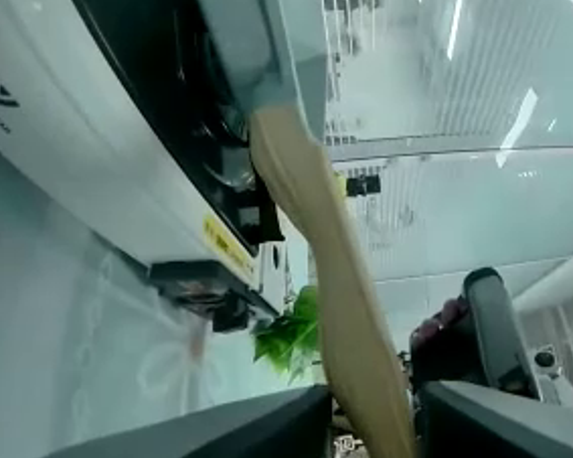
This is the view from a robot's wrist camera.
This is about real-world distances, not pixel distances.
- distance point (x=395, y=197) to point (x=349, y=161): 24 centimeters
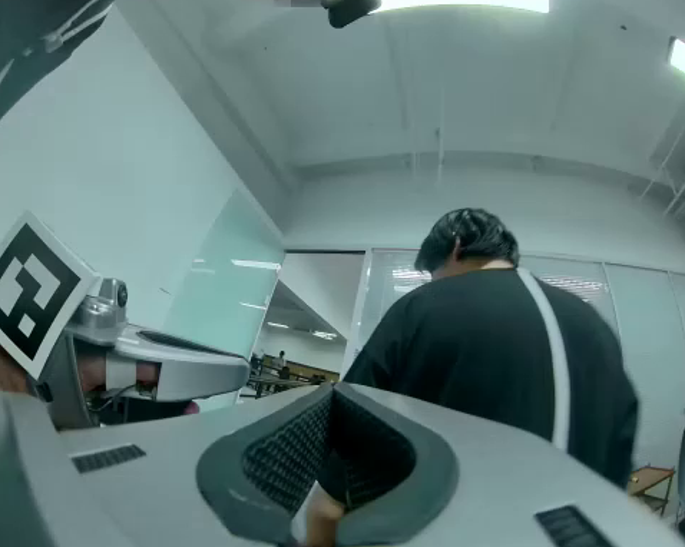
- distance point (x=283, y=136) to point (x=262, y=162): 42 centimeters
